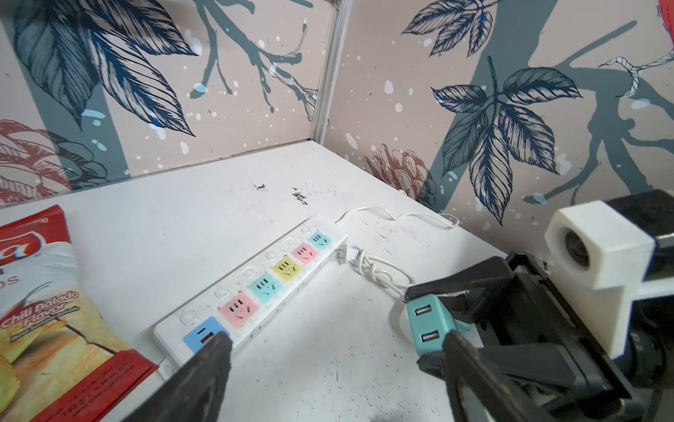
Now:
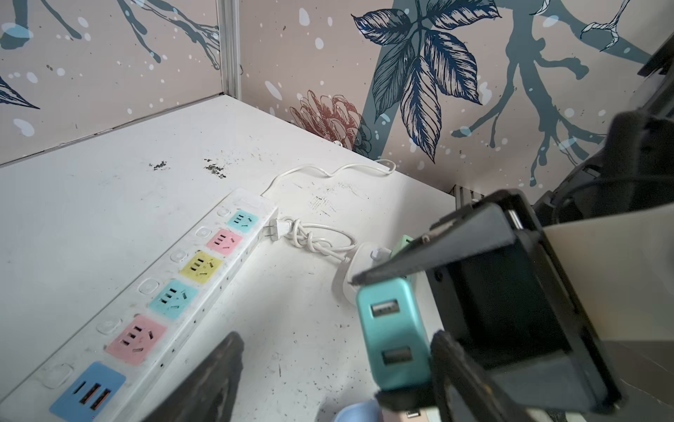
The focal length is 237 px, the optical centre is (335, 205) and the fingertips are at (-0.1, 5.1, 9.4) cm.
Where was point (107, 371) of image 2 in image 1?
[218, 325]
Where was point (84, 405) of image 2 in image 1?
[202, 344]
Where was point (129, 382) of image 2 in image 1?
[231, 338]
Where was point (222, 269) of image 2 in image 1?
[302, 274]
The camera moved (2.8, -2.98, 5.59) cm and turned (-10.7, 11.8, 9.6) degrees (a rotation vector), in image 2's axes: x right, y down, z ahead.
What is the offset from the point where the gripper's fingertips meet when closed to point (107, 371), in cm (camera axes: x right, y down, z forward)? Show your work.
In image 1: (218, 325)
Lens distortion: small
Corrected for the turn = (218, 325) rotated by (10.7, -11.8, -9.6) degrees = (184, 306)
Shift in x = 184 - 107 = 77 px
Pixels from centre = 184 - 335 = -151 px
Depth = (focal length * move right - pixels from centre * move ahead) / shift = (237 * 2.8 - (-151) * 5.59) / 77 = (663.6 - (-844.09)) / 77 = 1507.69 / 77 = 19.6 cm
Right of the camera ~ -18.9 cm
Down from the camera ~ 12.9 cm
Offset = (right, down, depth) - fingertips = (-18.9, 12.9, 19.6) - (-0.1, 5.1, 9.4) = (-18.8, 7.8, 10.2) cm
Would the fingertips close on that exact spot? no
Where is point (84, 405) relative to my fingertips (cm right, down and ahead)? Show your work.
In image 1: (202, 344)
Lens distortion: small
Corrected for the turn = (202, 344) rotated by (10.7, -11.8, -9.6) degrees = (171, 328)
Shift in x = 171 - 84 = 87 px
Pixels from centre = 171 - 335 = -164 px
Depth = (focal length * move right - pixels from centre * move ahead) / shift = (237 * 2.8 - (-164) * 5.59) / 87 = (663.6 - (-916.76)) / 87 = 1580.36 / 87 = 18.2 cm
Right of the camera ~ -19.4 cm
Down from the camera ~ 14.4 cm
Offset = (right, down, depth) - fingertips = (-19.4, 14.4, 18.2) - (-0.1, 5.1, 9.4) = (-19.3, 9.3, 8.8) cm
Would the fingertips close on that exact spot? no
